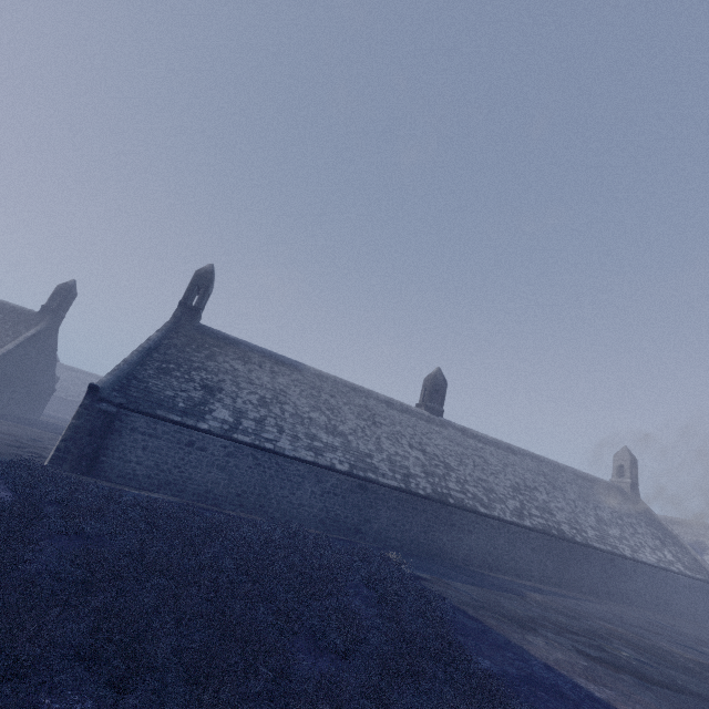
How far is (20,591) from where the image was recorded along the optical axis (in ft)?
12.3

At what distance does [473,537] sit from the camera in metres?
19.6

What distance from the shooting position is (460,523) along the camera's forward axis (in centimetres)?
1952

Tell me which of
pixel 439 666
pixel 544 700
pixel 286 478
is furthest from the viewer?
pixel 286 478

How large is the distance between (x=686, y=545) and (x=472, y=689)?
38.2m

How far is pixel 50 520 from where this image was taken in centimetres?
660

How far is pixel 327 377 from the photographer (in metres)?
25.0

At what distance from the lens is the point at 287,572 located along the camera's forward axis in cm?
736

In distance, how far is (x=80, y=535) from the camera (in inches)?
281

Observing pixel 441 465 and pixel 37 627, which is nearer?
pixel 37 627

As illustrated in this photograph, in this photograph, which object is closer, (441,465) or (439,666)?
(439,666)

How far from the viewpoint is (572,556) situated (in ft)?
72.3

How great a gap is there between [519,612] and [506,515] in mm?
9851

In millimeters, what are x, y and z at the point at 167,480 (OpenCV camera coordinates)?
(-7722, 5201, 14664)

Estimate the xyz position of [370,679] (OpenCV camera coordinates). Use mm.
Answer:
(201, 4063, 4430)

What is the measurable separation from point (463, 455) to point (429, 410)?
4410 mm

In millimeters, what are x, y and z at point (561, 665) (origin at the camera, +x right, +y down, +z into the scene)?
(4508, 6780, 7734)

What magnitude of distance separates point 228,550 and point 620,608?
78.5 ft

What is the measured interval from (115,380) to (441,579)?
1552 cm

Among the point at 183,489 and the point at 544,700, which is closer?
the point at 544,700

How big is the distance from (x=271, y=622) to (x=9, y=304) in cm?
4093

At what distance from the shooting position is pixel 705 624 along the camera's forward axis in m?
25.3

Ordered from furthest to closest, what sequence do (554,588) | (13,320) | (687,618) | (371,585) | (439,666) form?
(13,320)
(687,618)
(554,588)
(371,585)
(439,666)
